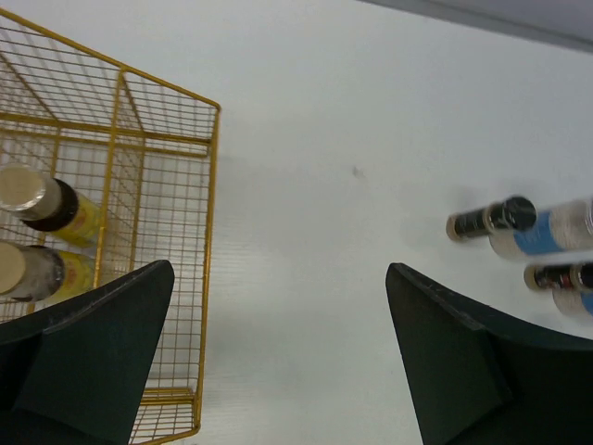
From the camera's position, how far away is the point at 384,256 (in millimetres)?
452

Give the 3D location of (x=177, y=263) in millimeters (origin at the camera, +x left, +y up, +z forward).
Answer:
(123, -38, 385)

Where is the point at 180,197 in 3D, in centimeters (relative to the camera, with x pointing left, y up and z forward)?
(12.4, 3.5, 39.8)

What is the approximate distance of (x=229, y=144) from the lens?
1.389 ft

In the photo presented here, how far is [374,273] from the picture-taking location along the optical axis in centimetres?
44.4

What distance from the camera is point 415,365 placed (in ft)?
0.38

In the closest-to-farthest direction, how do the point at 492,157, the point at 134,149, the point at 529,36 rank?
1. the point at 134,149
2. the point at 492,157
3. the point at 529,36

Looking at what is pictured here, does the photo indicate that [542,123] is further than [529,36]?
No

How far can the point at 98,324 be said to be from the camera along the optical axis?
0.307ft

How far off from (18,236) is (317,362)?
33.2 cm

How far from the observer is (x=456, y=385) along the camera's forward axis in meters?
0.09

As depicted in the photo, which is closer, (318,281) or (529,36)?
(318,281)

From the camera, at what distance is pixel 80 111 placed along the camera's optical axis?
1.264 feet

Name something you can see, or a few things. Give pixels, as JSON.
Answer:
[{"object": "gold wire rack", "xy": [168, 232]}]

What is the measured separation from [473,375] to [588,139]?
706 millimetres

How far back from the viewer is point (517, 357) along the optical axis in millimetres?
64

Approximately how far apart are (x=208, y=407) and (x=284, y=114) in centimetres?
34.3

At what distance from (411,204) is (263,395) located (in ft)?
0.97
